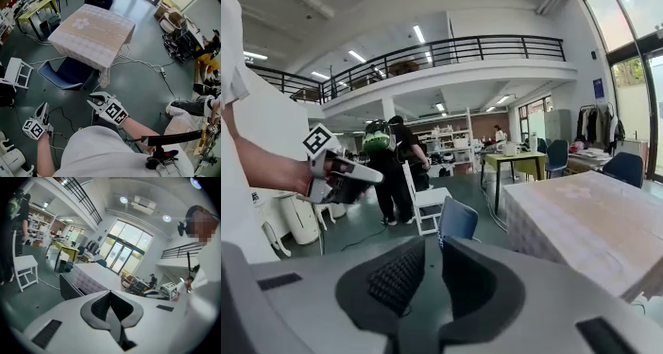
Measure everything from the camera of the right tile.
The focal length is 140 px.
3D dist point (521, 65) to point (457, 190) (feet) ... 11
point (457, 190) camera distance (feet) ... 9
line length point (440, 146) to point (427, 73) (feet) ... 6
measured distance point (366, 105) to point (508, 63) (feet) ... 13
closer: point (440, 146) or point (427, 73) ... point (427, 73)
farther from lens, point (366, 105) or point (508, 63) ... point (366, 105)
